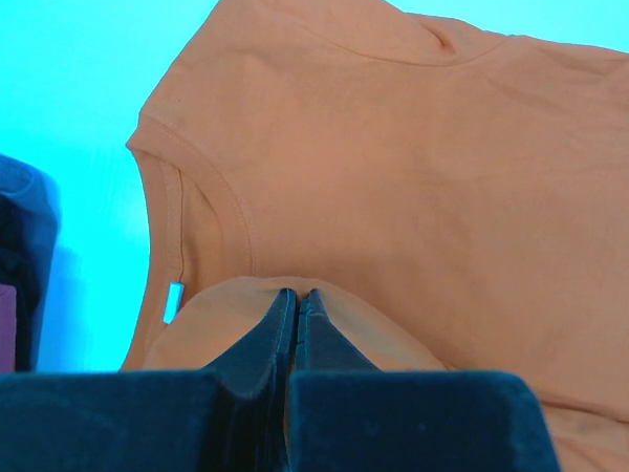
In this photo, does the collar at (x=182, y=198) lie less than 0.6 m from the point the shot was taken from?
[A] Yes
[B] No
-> [A]
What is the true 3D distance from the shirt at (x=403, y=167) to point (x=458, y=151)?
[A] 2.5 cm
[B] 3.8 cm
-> [B]
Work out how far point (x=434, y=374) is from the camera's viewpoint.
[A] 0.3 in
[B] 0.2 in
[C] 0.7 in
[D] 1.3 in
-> [D]
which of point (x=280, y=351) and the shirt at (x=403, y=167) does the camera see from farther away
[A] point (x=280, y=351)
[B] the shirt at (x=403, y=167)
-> [B]
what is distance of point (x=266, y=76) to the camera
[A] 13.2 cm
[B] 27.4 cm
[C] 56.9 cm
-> [B]
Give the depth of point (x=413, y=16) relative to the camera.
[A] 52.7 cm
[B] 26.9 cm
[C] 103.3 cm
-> [B]
